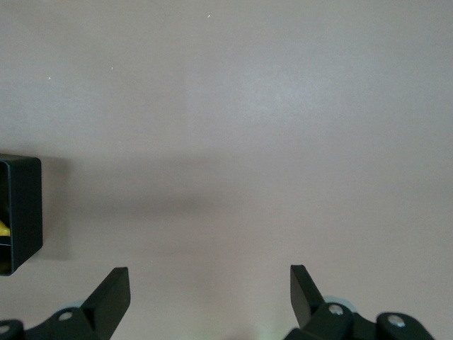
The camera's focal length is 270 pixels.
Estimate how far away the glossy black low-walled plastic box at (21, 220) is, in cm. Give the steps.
Real span: about 22.7 cm
Edge pixels: (21, 156), (21, 264)
Span in pixels = 264 - 156 = 108 px
Depth = focal length * real span / span in pixels = 270 * 22.7 / 108 = 56.8 cm
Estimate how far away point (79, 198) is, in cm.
63.3
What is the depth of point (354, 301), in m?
0.658
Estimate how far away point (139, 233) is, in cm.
64.3
